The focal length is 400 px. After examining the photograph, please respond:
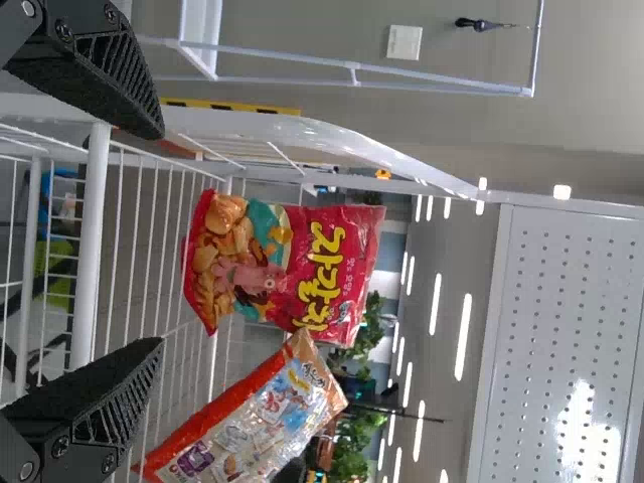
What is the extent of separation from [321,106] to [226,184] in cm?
109.2

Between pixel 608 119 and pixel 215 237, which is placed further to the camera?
pixel 608 119

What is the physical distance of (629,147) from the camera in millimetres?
1369

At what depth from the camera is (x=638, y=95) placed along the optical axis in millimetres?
1363

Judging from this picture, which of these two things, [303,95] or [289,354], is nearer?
[289,354]

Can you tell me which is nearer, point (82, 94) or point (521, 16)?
point (82, 94)

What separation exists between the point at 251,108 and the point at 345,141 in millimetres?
1382

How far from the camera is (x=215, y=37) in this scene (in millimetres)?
1385

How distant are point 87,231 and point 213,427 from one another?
9.87 inches

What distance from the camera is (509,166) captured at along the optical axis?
1754 millimetres

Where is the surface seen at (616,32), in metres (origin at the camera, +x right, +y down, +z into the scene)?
(1.031, -0.717, 1.369)

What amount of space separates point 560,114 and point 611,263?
1.164m

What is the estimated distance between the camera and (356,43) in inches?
58.46

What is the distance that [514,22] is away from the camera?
1409 millimetres

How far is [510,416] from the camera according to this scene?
0.479 metres

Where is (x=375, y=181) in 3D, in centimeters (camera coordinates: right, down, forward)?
(6.7, -6.9, 48.5)

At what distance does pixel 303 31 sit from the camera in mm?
1515
